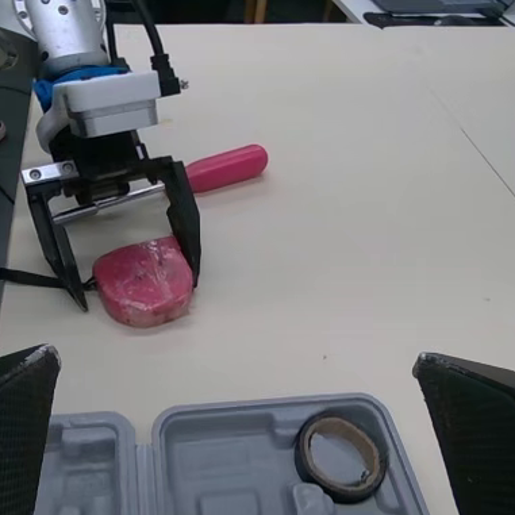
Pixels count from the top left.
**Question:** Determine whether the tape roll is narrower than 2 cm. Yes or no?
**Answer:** no

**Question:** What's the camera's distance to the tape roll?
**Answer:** 26.3 cm

